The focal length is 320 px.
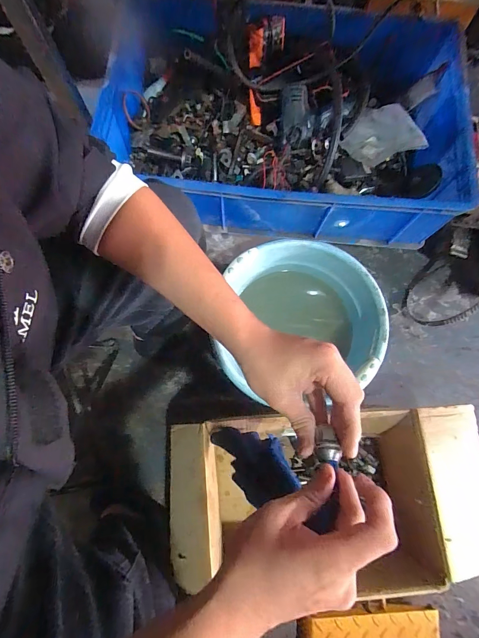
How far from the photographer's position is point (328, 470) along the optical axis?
0.857 feet

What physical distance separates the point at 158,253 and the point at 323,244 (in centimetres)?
49.6

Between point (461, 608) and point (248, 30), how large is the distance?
4.182ft

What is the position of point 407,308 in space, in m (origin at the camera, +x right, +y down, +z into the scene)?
(0.450, -0.027, 0.863)

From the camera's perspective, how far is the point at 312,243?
0.739 metres

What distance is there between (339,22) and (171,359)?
0.831 meters

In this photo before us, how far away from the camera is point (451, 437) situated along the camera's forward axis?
0.611 m

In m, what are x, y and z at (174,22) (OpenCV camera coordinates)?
(-0.140, -0.640, 0.695)

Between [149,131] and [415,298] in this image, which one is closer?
[149,131]

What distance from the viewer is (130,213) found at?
1.068ft

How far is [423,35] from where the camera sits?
63.6cm

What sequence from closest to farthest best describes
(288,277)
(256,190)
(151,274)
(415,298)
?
(151,274)
(256,190)
(415,298)
(288,277)

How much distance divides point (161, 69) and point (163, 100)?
0.249ft

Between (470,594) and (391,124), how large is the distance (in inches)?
38.92

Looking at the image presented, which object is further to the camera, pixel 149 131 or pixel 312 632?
pixel 149 131

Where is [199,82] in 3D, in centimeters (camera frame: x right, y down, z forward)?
(-9.2, -53.8, 73.3)

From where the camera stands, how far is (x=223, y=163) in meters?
0.725

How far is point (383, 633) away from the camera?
24.85 inches

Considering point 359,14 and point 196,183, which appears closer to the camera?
point 196,183

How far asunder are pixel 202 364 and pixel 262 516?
0.609m

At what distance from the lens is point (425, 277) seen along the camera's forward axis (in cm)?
88.2

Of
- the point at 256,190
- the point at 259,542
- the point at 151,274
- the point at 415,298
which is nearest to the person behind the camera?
the point at 259,542

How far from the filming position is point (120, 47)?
0.647m
